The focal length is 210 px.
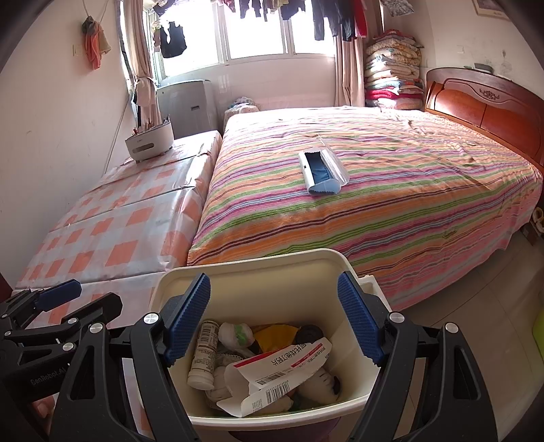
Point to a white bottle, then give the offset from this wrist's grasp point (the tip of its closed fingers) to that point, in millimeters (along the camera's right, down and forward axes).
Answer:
(203, 354), offset (-89, 129, 89)

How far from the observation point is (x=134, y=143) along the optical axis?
67.0 centimetres

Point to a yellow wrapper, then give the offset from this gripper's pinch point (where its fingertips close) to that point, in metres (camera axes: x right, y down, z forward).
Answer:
[275,335], offset (0.003, 0.126, 0.144)

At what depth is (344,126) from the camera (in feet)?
2.418

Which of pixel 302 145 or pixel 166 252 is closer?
pixel 166 252

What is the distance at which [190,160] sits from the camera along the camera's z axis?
0.589 m

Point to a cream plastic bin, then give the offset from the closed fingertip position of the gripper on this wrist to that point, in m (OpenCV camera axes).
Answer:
(252, 262), offset (-0.023, 0.005, 0.093)

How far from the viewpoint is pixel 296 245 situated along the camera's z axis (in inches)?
11.18

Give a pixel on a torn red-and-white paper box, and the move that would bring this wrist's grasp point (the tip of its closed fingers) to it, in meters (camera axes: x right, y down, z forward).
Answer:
(279, 371), offset (0.006, 0.129, 0.063)

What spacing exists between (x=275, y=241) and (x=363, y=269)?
0.173 metres

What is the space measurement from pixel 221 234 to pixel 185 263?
7.1 cm

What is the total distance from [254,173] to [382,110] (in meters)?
1.461

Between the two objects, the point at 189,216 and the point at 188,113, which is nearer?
the point at 189,216

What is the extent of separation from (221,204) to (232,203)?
0.034 meters

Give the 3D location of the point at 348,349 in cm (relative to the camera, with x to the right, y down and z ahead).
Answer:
(8.6, 14.3, 19.5)

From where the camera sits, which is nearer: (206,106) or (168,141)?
(168,141)

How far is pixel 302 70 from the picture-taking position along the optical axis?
2.145m

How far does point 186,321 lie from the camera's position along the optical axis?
80mm

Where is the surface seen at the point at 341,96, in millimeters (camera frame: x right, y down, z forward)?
(892, -1651, 2249)

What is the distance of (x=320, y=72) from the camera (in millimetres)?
2160

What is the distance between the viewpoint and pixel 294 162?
1.449 feet
